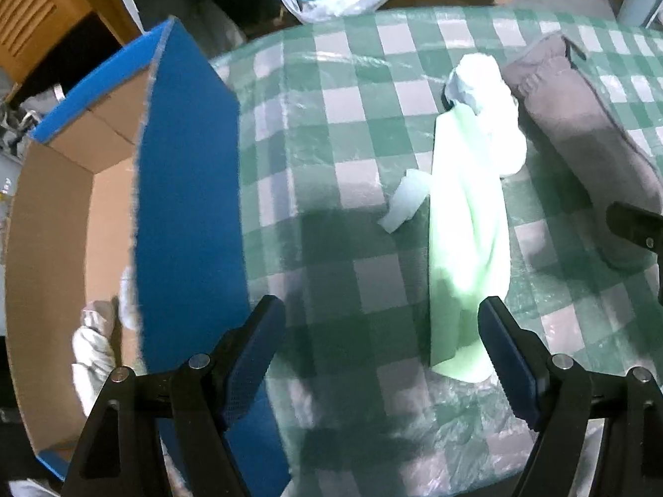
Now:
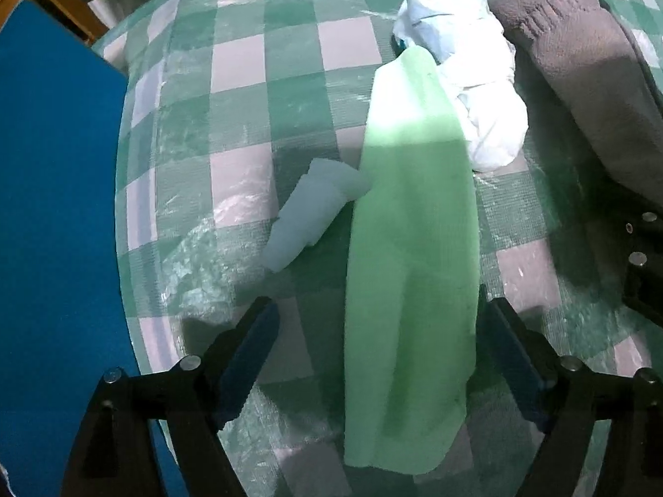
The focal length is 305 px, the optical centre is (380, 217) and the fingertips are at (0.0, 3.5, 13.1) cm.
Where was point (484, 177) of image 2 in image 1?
[503, 182]
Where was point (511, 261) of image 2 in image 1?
[523, 233]
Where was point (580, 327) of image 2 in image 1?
[573, 277]
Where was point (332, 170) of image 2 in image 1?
[419, 176]
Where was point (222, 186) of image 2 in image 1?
[345, 183]
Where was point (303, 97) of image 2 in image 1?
[392, 131]
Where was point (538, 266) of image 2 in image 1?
[540, 237]
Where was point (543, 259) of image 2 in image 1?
[544, 232]
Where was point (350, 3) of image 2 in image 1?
[413, 69]
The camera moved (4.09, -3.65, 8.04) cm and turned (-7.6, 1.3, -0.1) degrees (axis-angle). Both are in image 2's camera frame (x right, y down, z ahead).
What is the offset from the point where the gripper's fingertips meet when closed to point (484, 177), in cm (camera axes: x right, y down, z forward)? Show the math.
In image 1: (503, 182)
Lens distortion: small
Corrected for the turn = (503, 182) rotated by (7.6, -1.3, 0.1) degrees = (498, 141)
Parallax in y = 141 - 177 = -36 px
Pixels from centre = 141 - 217 = -76 px
Depth = (focal length * move down - pixels from centre * move ahead) / parallax = (305 * (-3.65) - (-76) * 8.04) / (-36) = (-1113.25 - (-611.04)) / (-36) = -502.21 / (-36) = 14.0 cm
Right of the camera ~ 5.0 cm
Down from the camera ~ -1.9 cm
From the fingertips = (right, down, depth) - fingertips = (5.0, -1.9, 14.0) - (0.0, 3.5, 13.1) = (5.0, -5.4, 0.9) cm
Is that point where the fingertips would close? no
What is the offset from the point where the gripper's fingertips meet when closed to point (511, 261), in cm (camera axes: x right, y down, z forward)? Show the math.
In image 1: (523, 233)
Lens distortion: small
Corrected for the turn = (523, 233) rotated by (7.6, -1.3, 0.1) degrees = (515, 193)
Parallax in y = 193 - 261 = -68 px
Pixels from centre = 193 - 217 = -24 px
Depth = (focal length * move down - pixels from centre * move ahead) / parallax = (305 * (-3.65) - (-24) * 8.04) / (-68) = (-1113.25 - (-192.96)) / (-68) = -920.29 / (-68) = 13.5 cm
Right of the camera ~ 6.3 cm
Down from the camera ~ 2.1 cm
From the fingertips = (right, down, depth) - fingertips = (6.3, 2.1, 13.5) - (0.0, 3.5, 13.1) = (6.3, -1.4, 0.4) cm
Is that point where the fingertips would close? no
